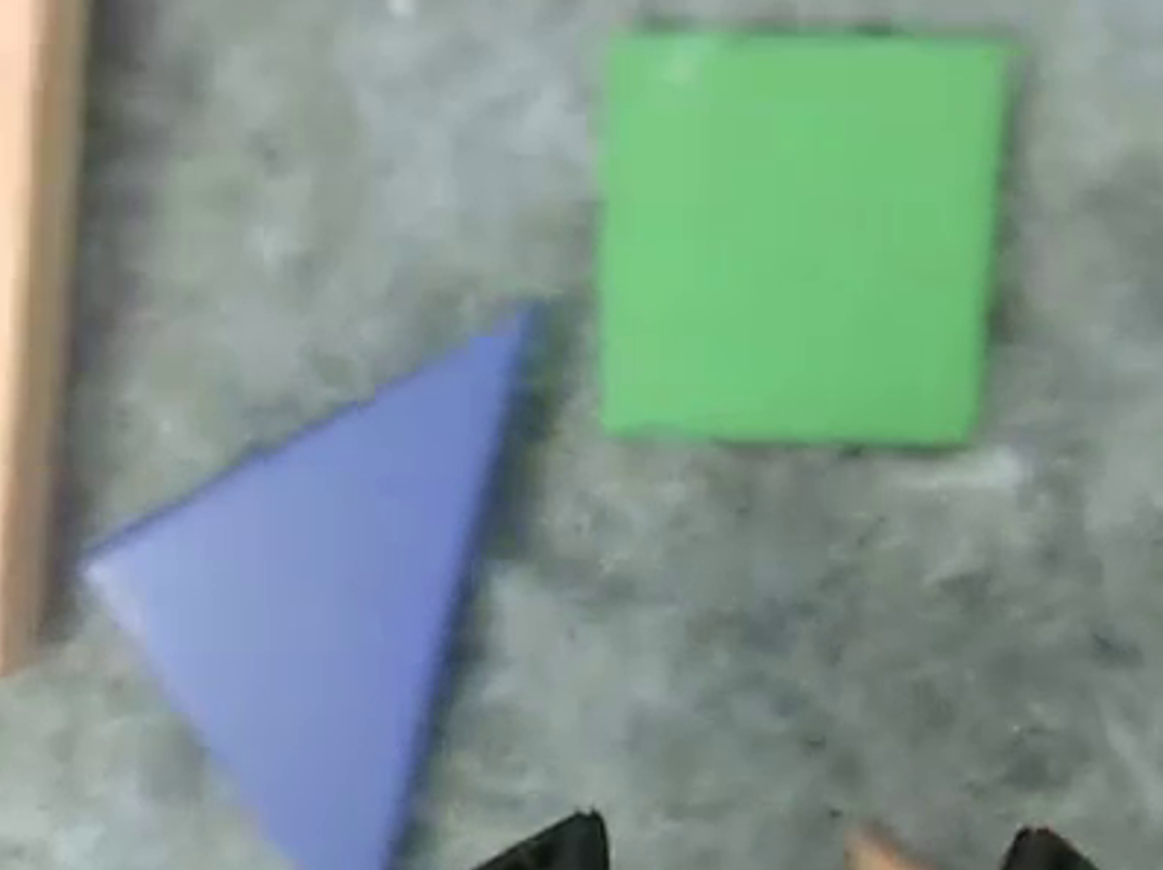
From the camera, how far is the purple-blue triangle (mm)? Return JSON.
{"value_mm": 134}
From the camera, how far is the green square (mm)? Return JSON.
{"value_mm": 124}
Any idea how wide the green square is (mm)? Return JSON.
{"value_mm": 37}
